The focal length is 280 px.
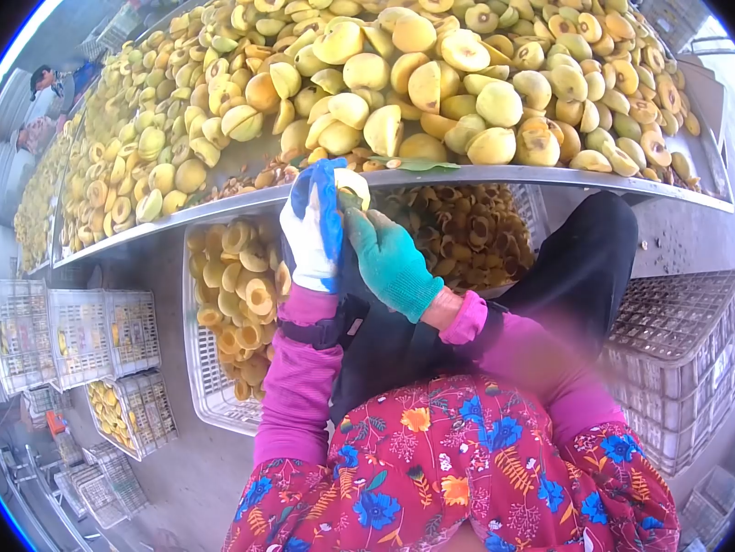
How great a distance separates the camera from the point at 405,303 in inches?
9.97

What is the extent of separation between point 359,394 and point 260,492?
0.235 metres

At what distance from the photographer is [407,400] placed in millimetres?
270

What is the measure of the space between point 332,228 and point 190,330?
0.569 meters

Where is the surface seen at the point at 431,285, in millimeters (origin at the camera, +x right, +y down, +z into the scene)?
(59, 9, 255)

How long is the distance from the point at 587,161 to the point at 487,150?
0.509 ft

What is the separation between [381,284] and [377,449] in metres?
0.153

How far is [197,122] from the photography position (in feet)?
1.329

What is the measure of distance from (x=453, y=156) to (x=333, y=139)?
17.3cm

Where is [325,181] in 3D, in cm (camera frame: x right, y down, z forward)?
(-4.0, -9.0, 25.5)

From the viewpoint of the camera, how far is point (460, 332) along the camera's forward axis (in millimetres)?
246

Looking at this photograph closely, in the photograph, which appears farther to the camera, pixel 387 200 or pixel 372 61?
pixel 387 200

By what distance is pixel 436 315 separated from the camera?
9.99 inches

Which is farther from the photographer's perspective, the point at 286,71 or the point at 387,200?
the point at 387,200

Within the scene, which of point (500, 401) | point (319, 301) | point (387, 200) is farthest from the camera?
point (387, 200)

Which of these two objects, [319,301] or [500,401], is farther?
[319,301]

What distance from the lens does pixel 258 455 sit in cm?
25.2

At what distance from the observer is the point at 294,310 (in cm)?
28.1

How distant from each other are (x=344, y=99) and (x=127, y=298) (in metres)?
1.107

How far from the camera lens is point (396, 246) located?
25.7 cm

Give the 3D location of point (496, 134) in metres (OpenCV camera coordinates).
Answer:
(0.157, -0.175, 0.289)

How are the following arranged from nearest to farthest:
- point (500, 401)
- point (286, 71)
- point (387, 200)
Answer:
point (500, 401)
point (286, 71)
point (387, 200)

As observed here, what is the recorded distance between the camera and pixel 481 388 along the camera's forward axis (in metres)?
0.250
